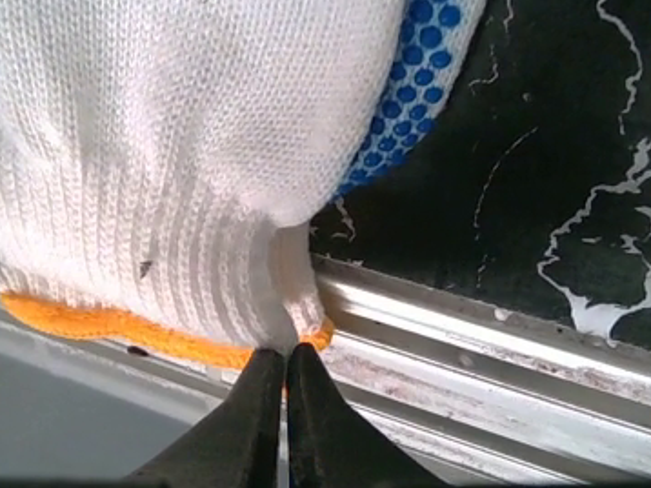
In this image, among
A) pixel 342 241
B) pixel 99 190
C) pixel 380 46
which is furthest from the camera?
pixel 342 241

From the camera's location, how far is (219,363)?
157mm

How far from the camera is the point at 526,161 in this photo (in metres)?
0.130

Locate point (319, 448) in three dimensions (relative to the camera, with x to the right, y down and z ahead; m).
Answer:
(-0.001, 0.026, 0.089)

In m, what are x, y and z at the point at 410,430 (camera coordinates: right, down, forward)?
(0.024, 0.053, 0.202)

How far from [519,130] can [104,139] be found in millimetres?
75

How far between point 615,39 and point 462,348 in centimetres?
8.3

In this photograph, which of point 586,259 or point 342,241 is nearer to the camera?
point 586,259

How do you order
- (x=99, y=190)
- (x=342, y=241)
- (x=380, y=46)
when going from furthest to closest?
(x=342, y=241), (x=99, y=190), (x=380, y=46)

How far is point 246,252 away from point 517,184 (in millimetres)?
53

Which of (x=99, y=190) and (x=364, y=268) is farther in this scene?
(x=364, y=268)

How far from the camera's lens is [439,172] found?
0.139 meters

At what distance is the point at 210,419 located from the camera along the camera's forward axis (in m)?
0.100

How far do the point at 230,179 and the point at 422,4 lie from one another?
0.045m

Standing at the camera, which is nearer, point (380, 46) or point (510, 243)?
point (380, 46)

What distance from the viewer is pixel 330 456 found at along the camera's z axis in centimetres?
8.7

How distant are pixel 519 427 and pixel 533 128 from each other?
89mm

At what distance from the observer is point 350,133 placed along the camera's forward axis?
0.121 meters

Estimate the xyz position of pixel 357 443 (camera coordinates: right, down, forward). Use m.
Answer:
(0.004, 0.026, 0.092)

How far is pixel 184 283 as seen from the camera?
14.2cm

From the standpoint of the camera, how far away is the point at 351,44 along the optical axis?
110 millimetres

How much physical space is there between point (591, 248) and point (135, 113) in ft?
0.289

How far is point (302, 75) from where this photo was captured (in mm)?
114
